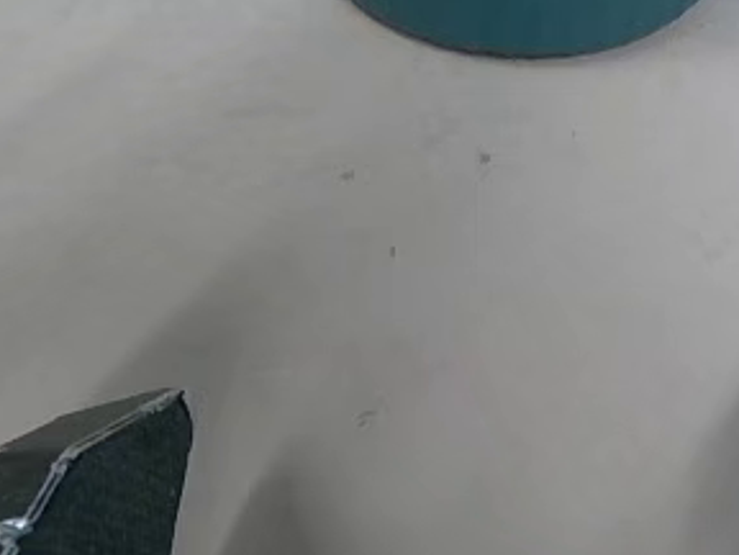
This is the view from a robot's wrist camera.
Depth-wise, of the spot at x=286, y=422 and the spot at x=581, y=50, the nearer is the spot at x=286, y=422.
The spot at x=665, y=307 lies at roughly 12.8 cm from the camera.
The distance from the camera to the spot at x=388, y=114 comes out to 15.4 cm.
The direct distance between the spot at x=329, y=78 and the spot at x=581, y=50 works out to 4.0 cm.
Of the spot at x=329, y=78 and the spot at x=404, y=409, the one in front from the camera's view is the spot at x=404, y=409.
